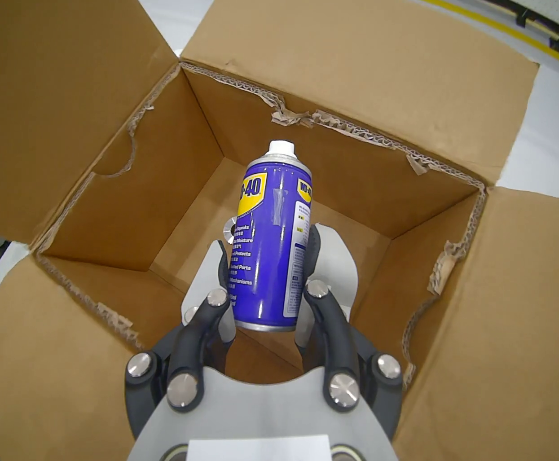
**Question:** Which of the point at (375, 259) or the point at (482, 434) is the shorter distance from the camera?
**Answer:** The point at (482, 434).

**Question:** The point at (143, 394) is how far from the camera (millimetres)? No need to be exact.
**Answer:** 60 millimeters.

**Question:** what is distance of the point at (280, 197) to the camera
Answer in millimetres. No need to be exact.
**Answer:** 112 millimeters.

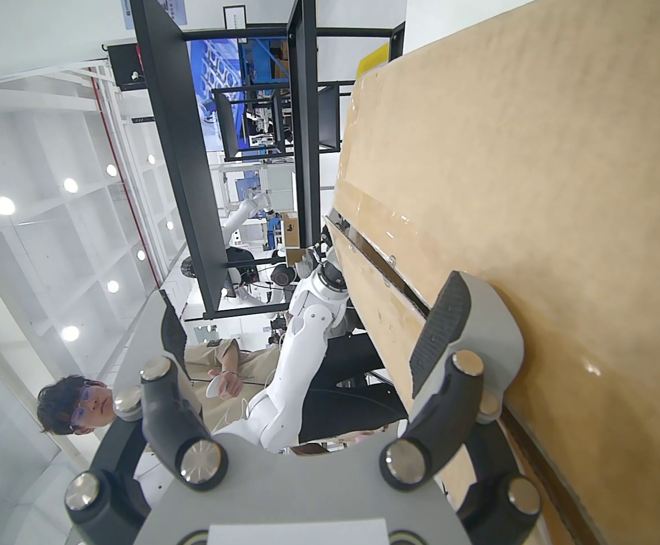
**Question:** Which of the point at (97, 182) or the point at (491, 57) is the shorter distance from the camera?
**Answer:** The point at (491, 57).

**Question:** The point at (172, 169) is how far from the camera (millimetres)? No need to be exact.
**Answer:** 583 millimeters.

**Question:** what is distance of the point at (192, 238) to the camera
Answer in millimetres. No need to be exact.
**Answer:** 654 millimeters.

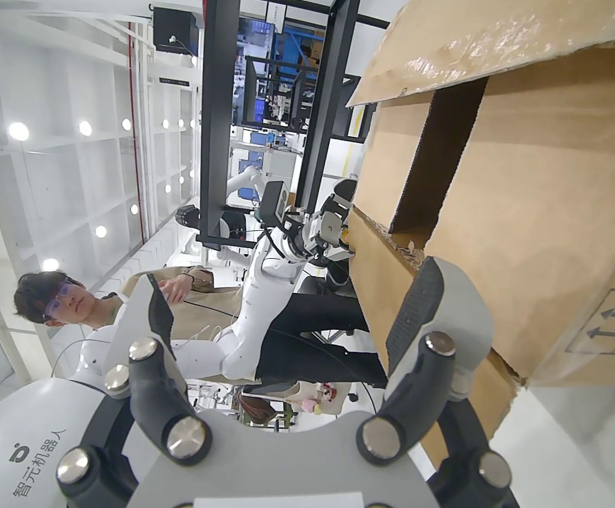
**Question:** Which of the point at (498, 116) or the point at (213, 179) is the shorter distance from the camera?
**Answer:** The point at (498, 116).

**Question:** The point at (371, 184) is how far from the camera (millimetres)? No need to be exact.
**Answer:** 339 millimeters.

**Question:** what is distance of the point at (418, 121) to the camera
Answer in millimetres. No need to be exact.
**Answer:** 249 millimeters.

